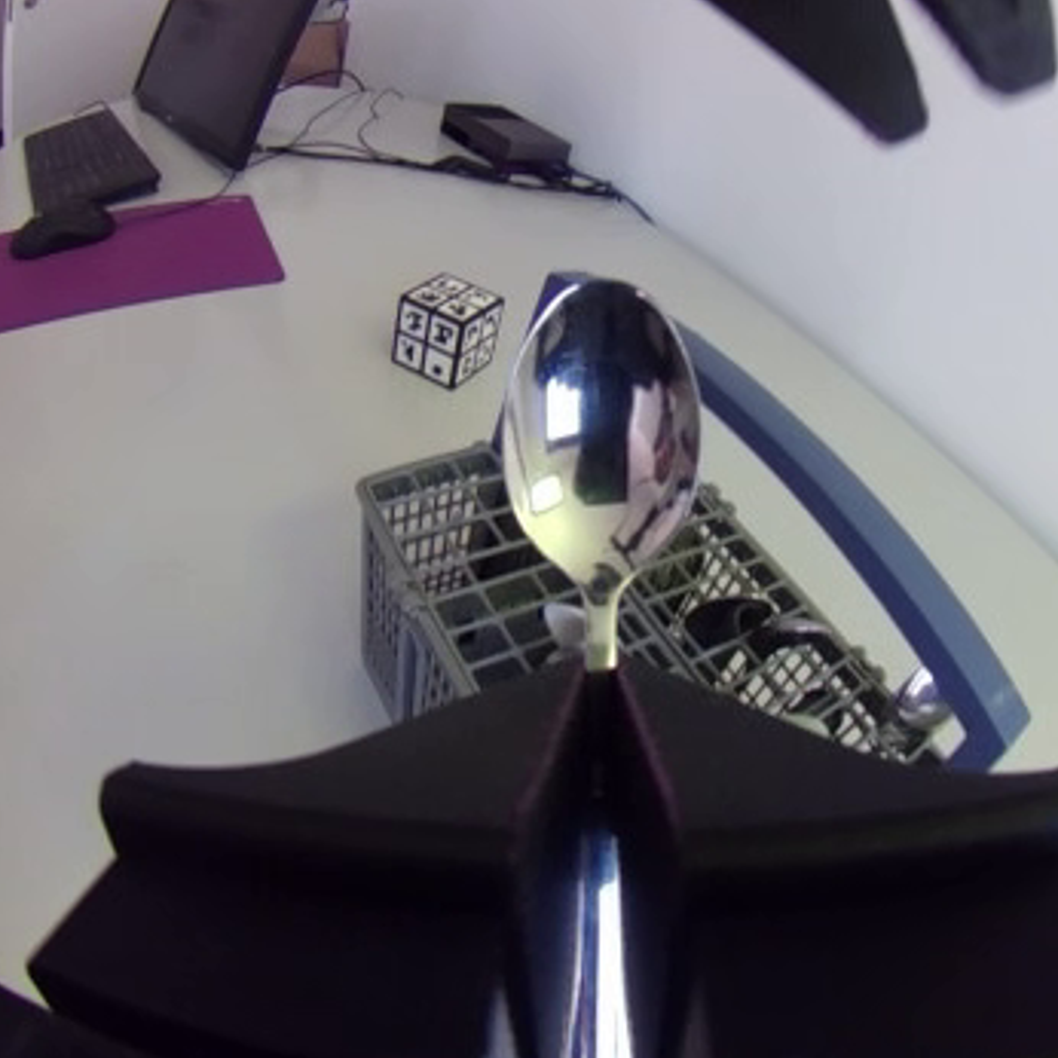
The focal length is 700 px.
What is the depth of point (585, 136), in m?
1.034
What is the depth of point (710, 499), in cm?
30.8
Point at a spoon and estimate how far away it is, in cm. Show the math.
Location: (631, 451)
Endpoints: (506, 475), (695, 475)
Apparent span = 695 - 506 = 189 px
Actual span ≈ 2.7 cm
Distance = focal length × actual span / apparent span = 700 × 2.7 / 189 = 10.0 cm
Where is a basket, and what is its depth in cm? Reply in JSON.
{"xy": [463, 582], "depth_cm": 24.5}
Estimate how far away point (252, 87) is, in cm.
69.1
